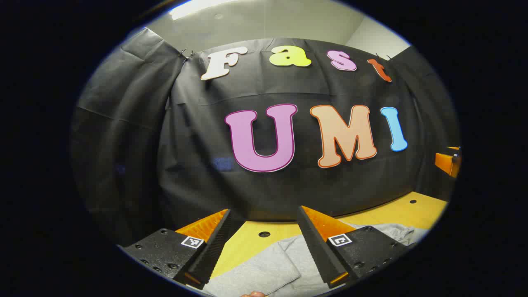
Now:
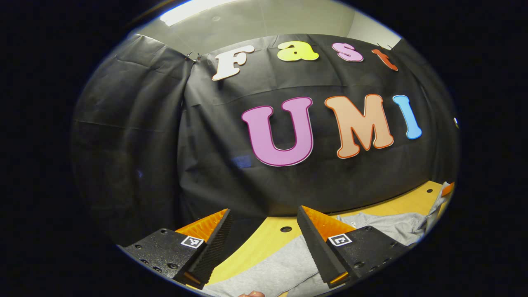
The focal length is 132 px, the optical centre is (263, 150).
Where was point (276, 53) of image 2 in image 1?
[269, 57]
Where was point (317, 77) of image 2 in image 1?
[306, 84]
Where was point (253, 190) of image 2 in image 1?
[232, 194]
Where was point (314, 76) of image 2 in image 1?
[303, 83]
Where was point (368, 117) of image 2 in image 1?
[352, 128]
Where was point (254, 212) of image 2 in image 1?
[233, 215]
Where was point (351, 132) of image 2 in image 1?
[333, 142]
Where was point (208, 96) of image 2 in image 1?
[194, 95]
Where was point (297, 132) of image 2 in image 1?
[279, 139]
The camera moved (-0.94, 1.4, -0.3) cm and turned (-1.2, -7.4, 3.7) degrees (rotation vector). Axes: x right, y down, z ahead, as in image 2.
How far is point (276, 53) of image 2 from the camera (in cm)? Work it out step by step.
Match in image 1: (269, 57)
Lens distortion: too large to triangulate
Estimated depth: about 59.1 cm
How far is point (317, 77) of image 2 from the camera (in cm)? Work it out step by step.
Match in image 1: (306, 84)
Lens distortion: too large to triangulate
Estimated depth: about 53.9 cm
